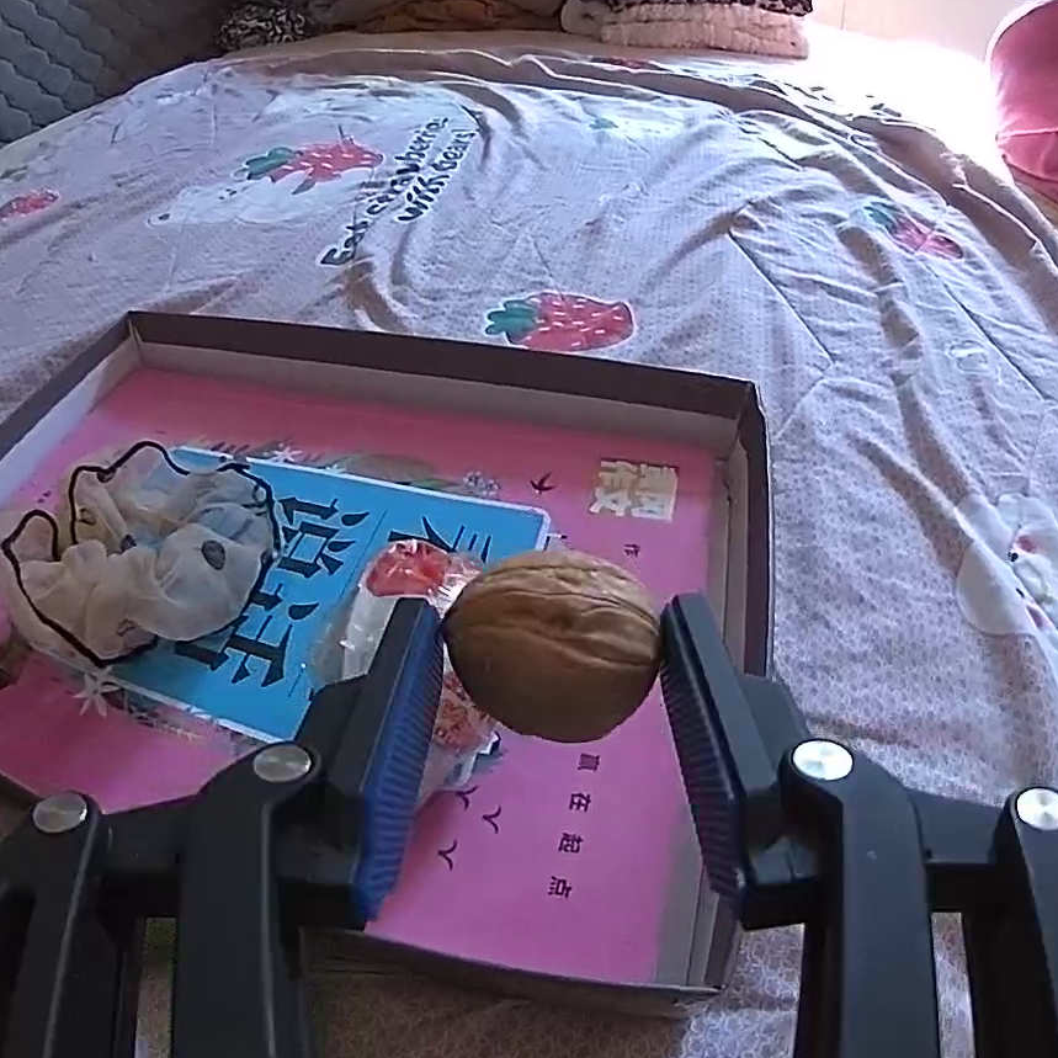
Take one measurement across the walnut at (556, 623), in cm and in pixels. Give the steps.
True span: about 3.0 cm
Edges: (529, 735), (574, 552)
Apparent span = sqrt((574 - 529)^2 + (735 - 552)^2) = 188 px
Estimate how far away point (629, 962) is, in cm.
14.4
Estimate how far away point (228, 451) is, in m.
0.298
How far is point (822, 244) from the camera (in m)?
0.458
